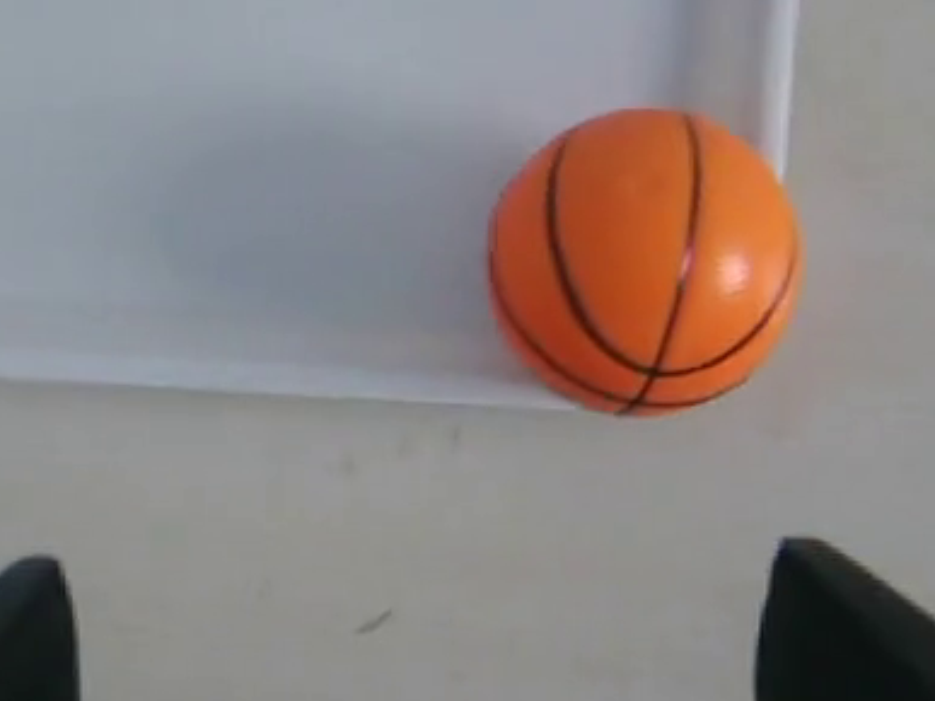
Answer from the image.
how wide is the orange ball, more than 3 cm? Answer yes or no.
yes
Which one is more in the foreground, the white tray or the orange ball?
the orange ball
So how far is the white tray at pixel (134,78) from the orange ball at pixel (641,264)?
14.3 cm
